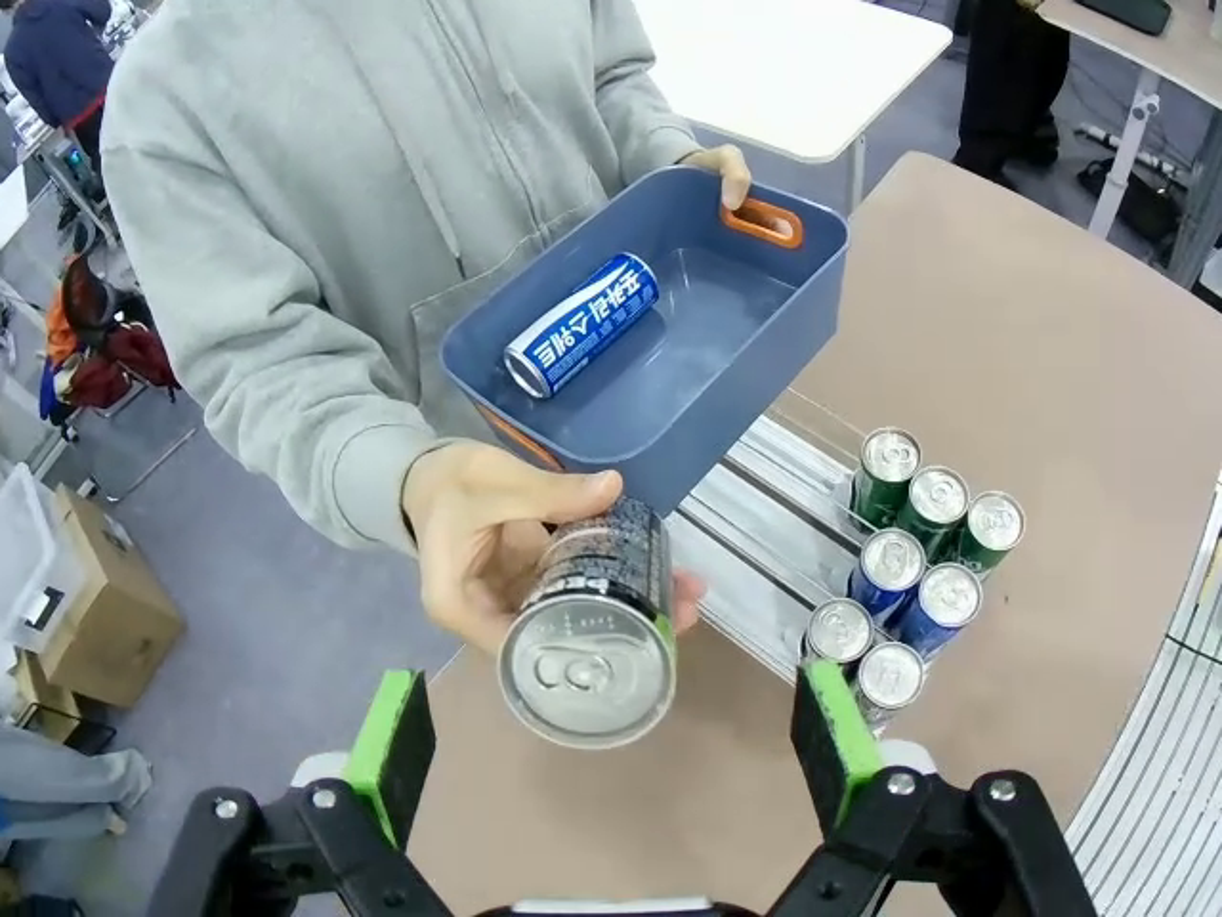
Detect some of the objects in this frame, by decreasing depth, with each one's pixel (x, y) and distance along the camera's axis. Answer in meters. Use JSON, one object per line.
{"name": "cardboard box", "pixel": [115, 635], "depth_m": 1.544}
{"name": "clear plastic container", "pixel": [41, 572], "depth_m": 1.341}
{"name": "white table", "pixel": [804, 81], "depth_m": 1.046}
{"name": "silver metal rack", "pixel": [772, 533], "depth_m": 0.674}
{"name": "green soda can", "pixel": [890, 457], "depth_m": 0.544}
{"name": "blue drink can", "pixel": [568, 337], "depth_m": 0.523}
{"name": "green soda can", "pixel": [938, 497], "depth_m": 0.517}
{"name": "blue drink can", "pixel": [890, 564], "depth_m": 0.501}
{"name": "green soda can", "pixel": [995, 522], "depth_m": 0.496}
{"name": "blue drink can", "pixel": [949, 597], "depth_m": 0.478}

